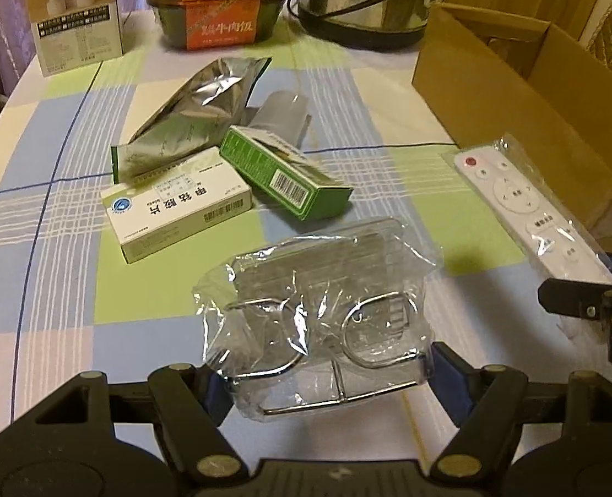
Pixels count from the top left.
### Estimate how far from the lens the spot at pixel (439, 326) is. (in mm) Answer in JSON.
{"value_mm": 303}

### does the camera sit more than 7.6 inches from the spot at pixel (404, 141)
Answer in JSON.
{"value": true}

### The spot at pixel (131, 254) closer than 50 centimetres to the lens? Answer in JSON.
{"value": true}

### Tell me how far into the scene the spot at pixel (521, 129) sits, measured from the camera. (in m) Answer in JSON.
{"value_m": 0.329}

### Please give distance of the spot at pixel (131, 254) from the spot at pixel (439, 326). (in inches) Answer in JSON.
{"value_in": 9.9}

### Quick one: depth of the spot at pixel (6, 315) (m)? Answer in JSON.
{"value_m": 0.274}

